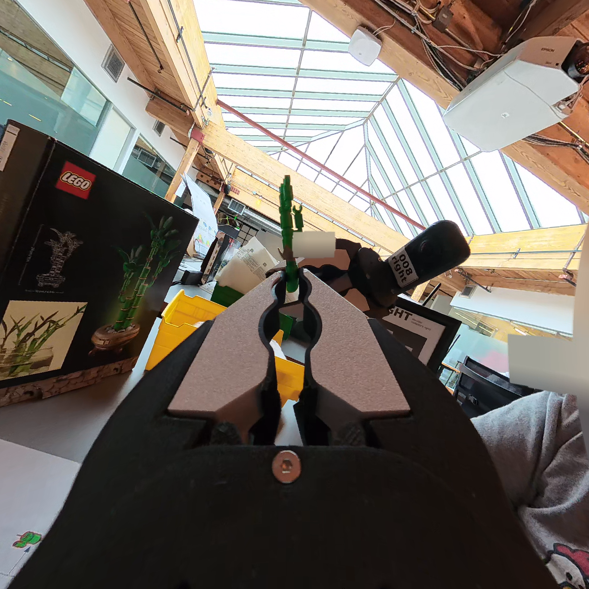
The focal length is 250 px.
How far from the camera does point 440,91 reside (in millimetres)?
2084

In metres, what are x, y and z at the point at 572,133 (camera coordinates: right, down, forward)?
(2.429, -1.408, 2.159)

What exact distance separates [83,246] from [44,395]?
176 millimetres

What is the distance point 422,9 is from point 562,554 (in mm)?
3003

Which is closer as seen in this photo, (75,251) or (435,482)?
(435,482)

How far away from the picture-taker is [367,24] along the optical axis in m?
1.867

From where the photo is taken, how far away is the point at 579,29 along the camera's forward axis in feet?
5.830

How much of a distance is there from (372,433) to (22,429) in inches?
13.65

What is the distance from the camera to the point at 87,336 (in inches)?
11.56

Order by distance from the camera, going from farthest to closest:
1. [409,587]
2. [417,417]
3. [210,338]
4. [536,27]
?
[536,27] > [210,338] > [417,417] > [409,587]

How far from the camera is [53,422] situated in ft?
0.844

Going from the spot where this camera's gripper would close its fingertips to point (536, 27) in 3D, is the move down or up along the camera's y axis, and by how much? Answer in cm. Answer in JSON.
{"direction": "up", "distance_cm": 186.7}

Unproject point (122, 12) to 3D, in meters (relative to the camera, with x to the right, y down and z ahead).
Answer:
(-2.630, -4.311, 3.773)

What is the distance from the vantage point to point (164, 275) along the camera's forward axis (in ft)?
1.194

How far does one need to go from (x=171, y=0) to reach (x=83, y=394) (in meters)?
5.285

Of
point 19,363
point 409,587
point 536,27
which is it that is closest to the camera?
point 409,587

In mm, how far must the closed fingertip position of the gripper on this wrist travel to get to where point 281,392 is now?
389

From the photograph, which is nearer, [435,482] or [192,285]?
[435,482]

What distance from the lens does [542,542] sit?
0.269 m

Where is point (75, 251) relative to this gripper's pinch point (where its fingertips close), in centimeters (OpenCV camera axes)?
(-21.5, -2.8, 9.1)

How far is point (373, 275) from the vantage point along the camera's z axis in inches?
10.64

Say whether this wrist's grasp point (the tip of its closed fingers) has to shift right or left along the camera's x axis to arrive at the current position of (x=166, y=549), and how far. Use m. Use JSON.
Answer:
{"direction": "left", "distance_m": 0.020}

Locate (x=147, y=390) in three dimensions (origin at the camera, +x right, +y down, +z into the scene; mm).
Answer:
(-42, 27, 70)

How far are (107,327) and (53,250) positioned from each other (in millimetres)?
120

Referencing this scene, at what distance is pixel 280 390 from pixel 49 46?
19.492 ft

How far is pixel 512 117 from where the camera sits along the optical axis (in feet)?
5.577
